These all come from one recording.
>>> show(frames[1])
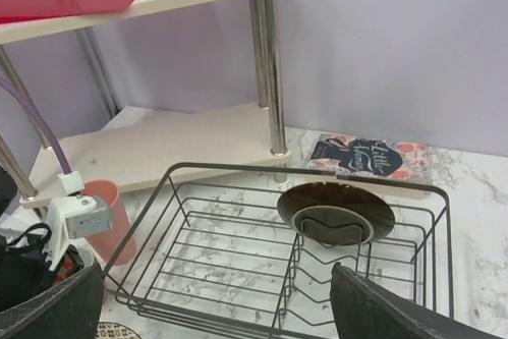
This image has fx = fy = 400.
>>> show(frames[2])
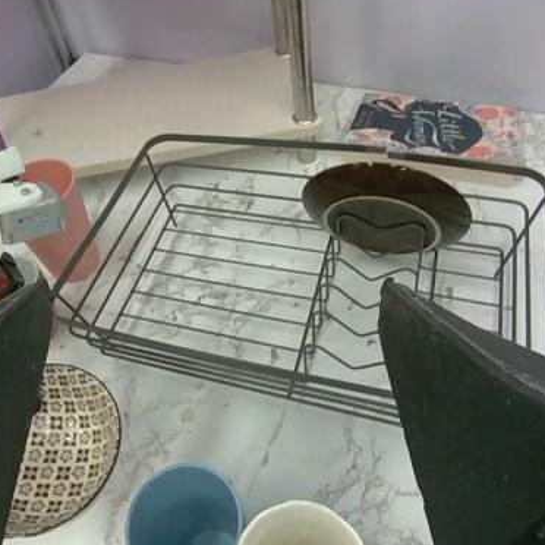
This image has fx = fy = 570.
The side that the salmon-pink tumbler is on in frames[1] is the left.
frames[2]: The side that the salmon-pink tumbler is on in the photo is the left.
